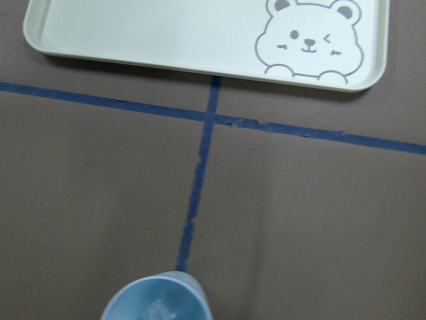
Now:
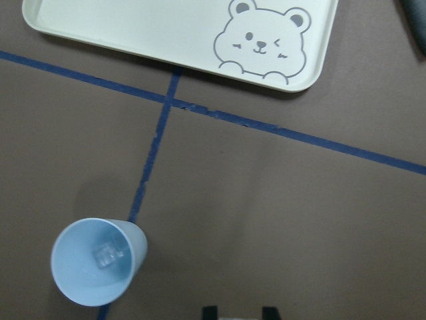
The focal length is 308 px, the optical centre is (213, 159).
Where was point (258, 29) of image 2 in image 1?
[303, 26]
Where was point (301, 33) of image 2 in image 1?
[353, 26]
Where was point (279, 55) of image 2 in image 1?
[332, 52]
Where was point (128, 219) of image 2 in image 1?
[177, 267]
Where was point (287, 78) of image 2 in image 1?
[345, 76]
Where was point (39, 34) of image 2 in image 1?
[45, 57]
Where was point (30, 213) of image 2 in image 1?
[54, 274]
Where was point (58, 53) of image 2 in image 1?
[71, 76]
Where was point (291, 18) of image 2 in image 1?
[339, 10]
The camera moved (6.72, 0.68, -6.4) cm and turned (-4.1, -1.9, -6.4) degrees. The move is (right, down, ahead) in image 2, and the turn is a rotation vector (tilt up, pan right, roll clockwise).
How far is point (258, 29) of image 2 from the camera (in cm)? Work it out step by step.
Match in image 1: (303, 26)
Lens distortion: small
With the camera's turn undone = (303, 26) rotated by (4.1, 1.9, 6.4) degrees = (334, 9)
Shift in x = 334 - 258 = 76 px
Pixels from centre = 334 - 213 = 121 px
Depth = (focal length * move right - pixels from centre * move ahead) / shift = (308 * 6.72 - 121 * (-6.4)) / 76 = (2069.76 - (-774.4)) / 76 = 2844.16 / 76 = 37.4 cm
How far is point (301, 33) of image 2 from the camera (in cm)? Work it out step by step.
Match in image 1: (353, 26)
Lens distortion: small
With the camera's turn undone = (353, 26) rotated by (4.1, 1.9, 6.4) degrees = (386, 15)
Shift in x = 386 - 301 = 85 px
Pixels from centre = 386 - 213 = 173 px
Depth = (focal length * move right - pixels from centre * move ahead) / shift = (308 * 6.72 - 173 * (-6.4)) / 85 = (2069.76 - (-1107.2)) / 85 = 3176.96 / 85 = 37.4 cm
